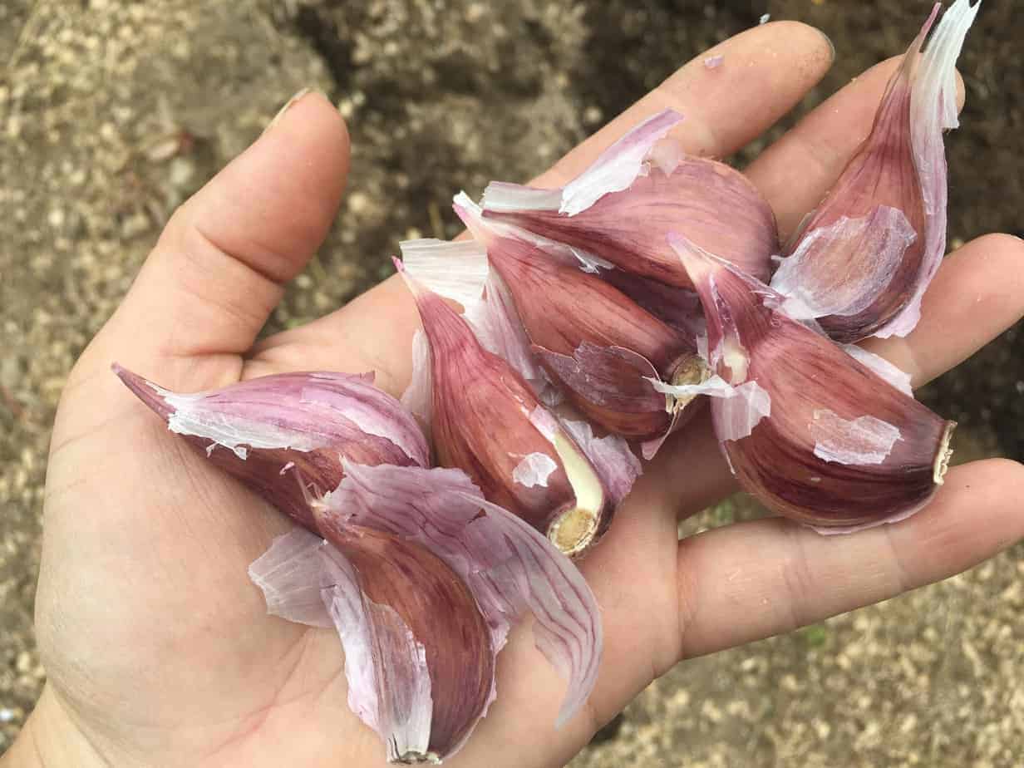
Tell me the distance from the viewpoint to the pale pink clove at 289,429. about 18.0 centimetres
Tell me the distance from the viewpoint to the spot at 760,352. about 18.0 centimetres
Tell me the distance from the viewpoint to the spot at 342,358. about 20.6 centimetres
